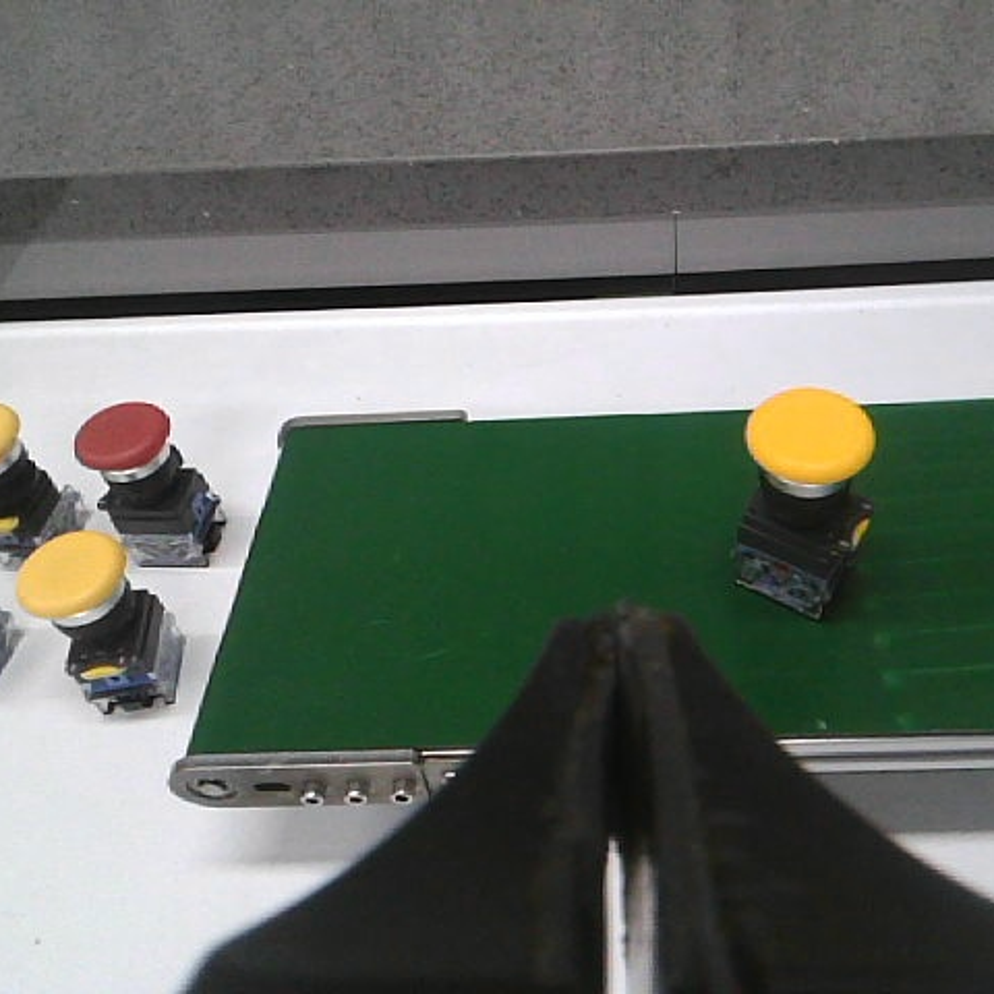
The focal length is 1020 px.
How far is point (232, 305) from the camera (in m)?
0.60
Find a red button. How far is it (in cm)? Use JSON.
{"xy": [123, 435], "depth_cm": 42.1}
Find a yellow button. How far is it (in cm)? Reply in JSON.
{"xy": [808, 435], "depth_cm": 32.2}
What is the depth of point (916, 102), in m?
0.53
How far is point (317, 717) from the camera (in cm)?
33.4
